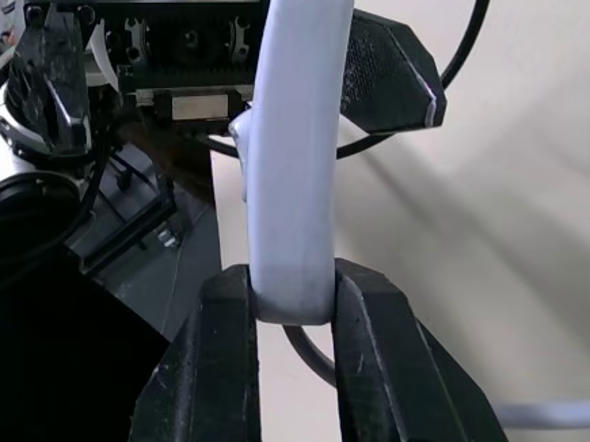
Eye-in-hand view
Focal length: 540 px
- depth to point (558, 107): 26.1cm
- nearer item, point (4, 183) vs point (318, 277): Point (318, 277)
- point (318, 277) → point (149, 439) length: 3.8cm
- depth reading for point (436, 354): 7.0cm
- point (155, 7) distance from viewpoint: 16.2cm
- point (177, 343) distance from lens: 7.2cm
